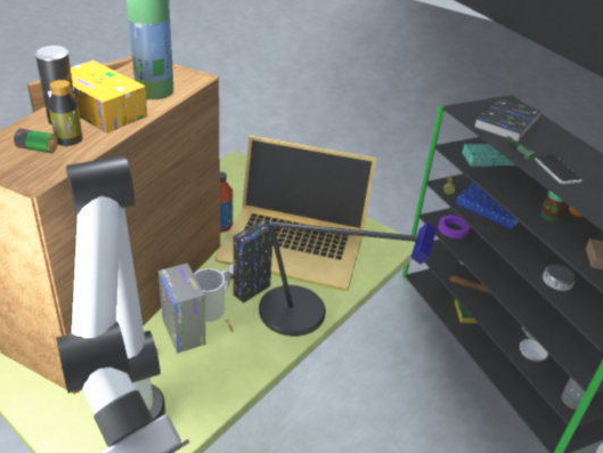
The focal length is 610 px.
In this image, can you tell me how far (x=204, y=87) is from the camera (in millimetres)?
1220

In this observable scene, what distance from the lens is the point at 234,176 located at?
1.797 metres

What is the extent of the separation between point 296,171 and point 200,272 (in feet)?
1.328

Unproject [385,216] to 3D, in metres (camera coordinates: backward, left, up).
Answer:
(-2.928, -0.397, 0.050)

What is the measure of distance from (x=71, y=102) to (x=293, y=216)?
77.1 centimetres

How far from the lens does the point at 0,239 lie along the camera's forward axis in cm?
98.8

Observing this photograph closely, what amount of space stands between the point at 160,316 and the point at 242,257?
0.744 feet

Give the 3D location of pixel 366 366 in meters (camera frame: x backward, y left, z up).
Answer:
(-2.213, -0.227, -0.492)

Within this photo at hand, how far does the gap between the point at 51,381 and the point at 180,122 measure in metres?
0.562

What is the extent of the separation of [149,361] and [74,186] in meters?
0.334

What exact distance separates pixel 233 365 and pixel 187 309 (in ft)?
0.503

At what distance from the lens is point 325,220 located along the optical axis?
1619mm

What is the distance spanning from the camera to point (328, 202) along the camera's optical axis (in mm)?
1597

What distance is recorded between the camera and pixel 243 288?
136.2cm

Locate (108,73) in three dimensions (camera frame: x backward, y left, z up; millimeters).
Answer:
(-1100, 354, 281)

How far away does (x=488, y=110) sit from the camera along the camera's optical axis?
6.751 ft

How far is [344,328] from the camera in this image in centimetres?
234.9

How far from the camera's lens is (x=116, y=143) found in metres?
1.027
